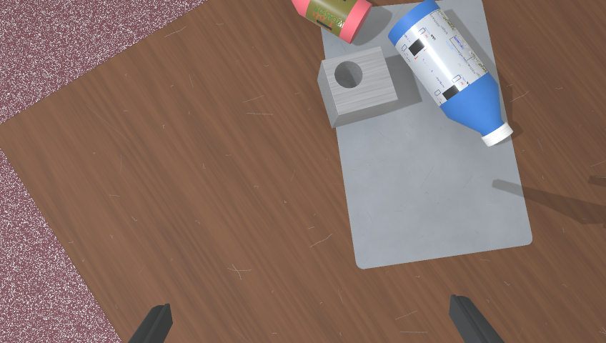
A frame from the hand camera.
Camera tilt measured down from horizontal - 82 degrees
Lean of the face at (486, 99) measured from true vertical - 61 degrees
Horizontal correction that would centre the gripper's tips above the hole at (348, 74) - 18.9 cm
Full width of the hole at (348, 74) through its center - 3.0 cm
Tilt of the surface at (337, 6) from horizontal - 22 degrees
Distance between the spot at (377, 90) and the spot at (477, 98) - 10.6 cm
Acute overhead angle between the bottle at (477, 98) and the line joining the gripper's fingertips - 57 degrees
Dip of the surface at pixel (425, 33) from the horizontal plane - 27 degrees
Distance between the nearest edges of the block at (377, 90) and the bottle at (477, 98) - 3.0 cm
